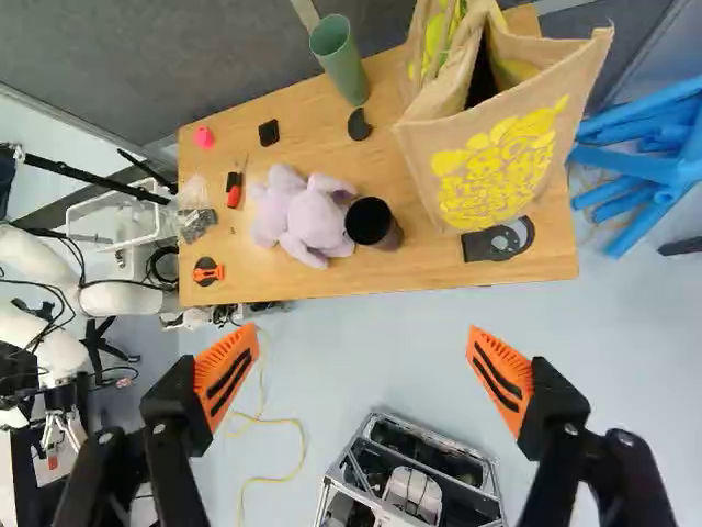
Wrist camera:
The distance from the camera to the wooden table at (384,284) is 63.3 cm.
Measured from the camera, the closer of the orange-and-black cutter at (208,272) and the green cup at (340,62) is the green cup.
The black cup at (373,223) lies at a distance from the spot at pixel (127,206) of about 105.6 cm.
The camera's distance to the plush toy at (298,216) comes out to 51.8 cm.
The camera depth at the spot at pixel (590,222) is 110.1 cm.
Measured from the camera, the upright paper bag at (495,165) is 35.4 cm away.
